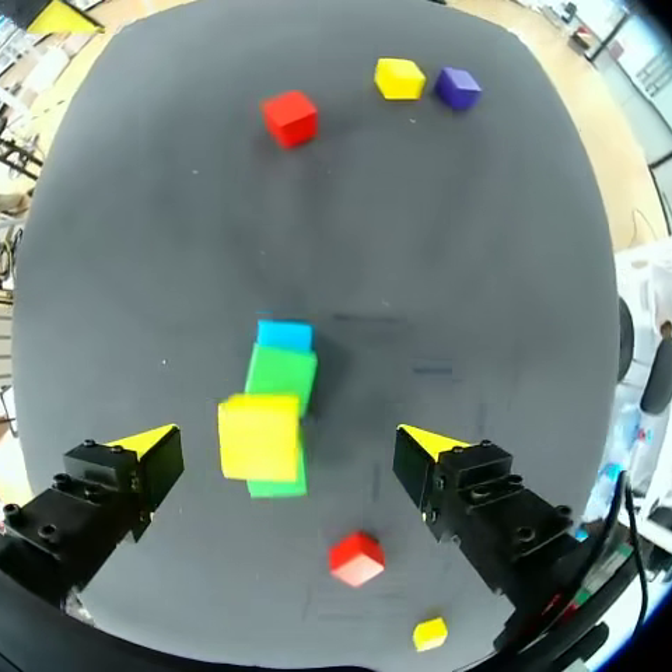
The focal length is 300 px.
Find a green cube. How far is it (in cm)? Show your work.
Pixel: (279, 371)
Endpoints: (248, 372), (311, 385)
Span in pixels = √((311 - 248)² + (385 - 372)²) = 64 px
Actual span ≈ 3.0 cm
Distance from the camera = focal length · actual span / span in pixels = 300 · 3.0 / 64 = 14.1 cm
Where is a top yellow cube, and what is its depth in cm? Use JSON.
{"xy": [399, 84], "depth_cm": 17.8}
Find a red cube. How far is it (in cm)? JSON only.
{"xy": [291, 115], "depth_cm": 17.1}
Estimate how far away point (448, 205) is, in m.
0.192
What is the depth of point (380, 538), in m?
0.188
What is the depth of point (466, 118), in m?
0.192
